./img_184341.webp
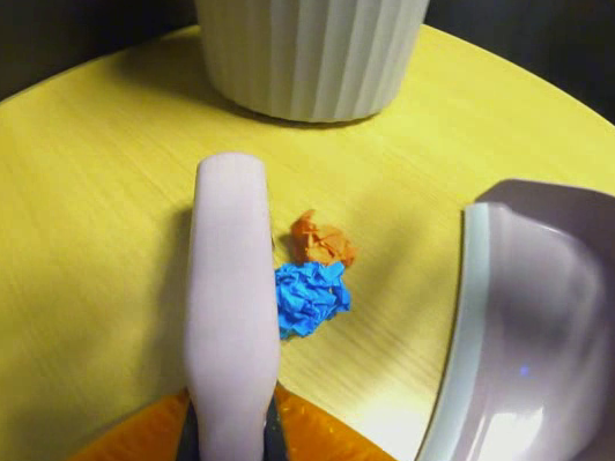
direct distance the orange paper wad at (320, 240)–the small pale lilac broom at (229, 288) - 8.0 cm
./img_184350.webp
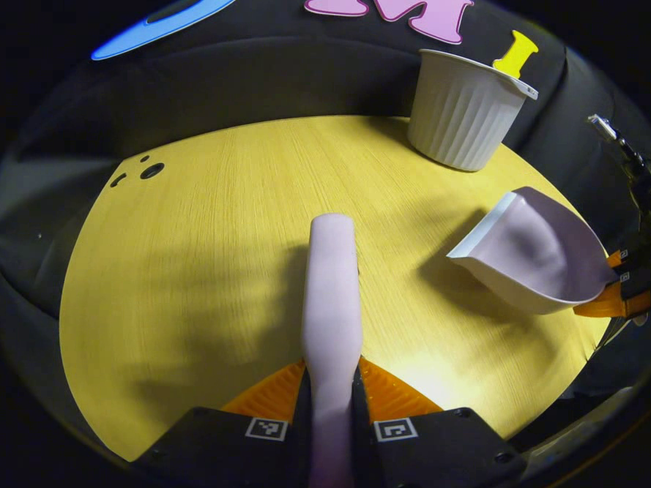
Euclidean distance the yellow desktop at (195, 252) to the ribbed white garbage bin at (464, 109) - 42.9 cm
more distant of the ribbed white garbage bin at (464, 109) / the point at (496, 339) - the ribbed white garbage bin at (464, 109)
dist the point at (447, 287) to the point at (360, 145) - 30.0 cm
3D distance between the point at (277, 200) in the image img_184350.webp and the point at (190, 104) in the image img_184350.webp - 31.0 cm
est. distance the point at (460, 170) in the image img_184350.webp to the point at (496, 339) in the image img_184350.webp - 33.2 cm
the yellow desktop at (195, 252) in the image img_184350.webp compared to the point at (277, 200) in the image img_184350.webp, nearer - the yellow desktop at (195, 252) in the image img_184350.webp
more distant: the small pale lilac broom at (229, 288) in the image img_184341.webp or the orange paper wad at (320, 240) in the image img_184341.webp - the orange paper wad
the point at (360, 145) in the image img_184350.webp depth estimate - 37.4 cm
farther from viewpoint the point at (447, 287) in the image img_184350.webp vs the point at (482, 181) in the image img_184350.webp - the point at (482, 181) in the image img_184350.webp
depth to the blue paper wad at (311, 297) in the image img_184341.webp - 16.9 cm
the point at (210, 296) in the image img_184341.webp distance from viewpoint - 12.1 cm
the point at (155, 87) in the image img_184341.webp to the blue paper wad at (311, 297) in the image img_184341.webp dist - 25.7 cm
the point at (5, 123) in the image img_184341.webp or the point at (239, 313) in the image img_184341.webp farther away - the point at (5, 123) in the image img_184341.webp
